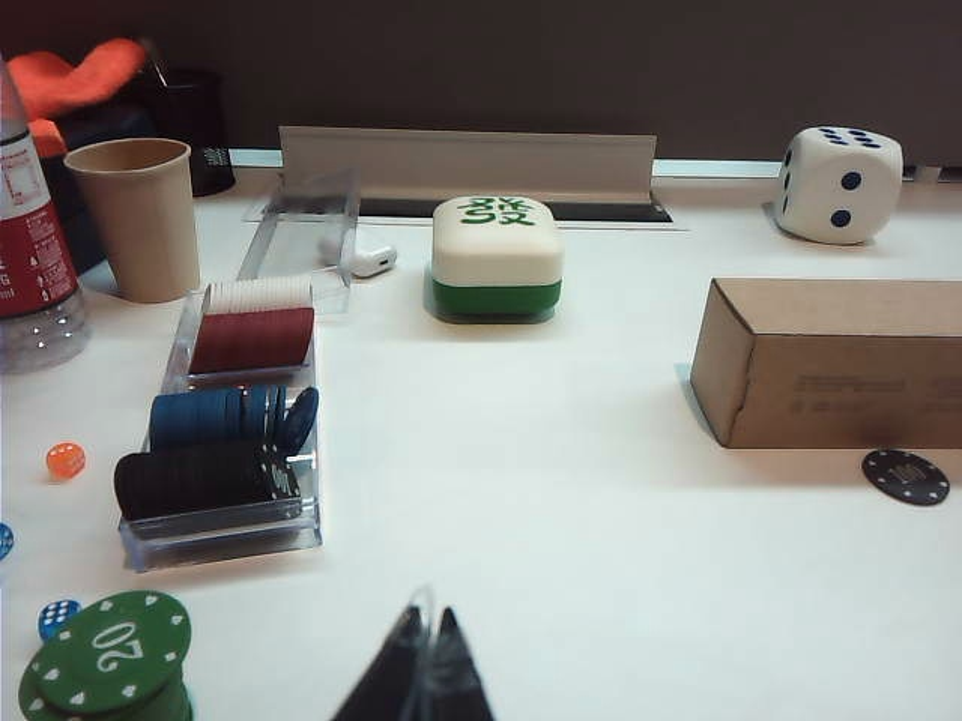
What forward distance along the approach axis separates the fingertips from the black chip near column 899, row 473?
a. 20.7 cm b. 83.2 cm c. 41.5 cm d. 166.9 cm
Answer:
a
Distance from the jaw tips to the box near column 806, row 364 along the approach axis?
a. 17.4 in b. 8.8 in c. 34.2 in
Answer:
b
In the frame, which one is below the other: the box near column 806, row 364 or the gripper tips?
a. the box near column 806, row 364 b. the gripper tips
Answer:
b
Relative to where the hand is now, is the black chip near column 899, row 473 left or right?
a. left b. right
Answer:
b
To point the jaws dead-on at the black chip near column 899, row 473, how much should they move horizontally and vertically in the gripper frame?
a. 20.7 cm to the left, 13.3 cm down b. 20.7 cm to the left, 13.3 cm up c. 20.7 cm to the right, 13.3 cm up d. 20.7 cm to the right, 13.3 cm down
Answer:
d
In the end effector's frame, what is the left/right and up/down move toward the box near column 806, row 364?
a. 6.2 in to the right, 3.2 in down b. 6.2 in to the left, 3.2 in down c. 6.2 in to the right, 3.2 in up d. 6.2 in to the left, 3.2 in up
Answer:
a
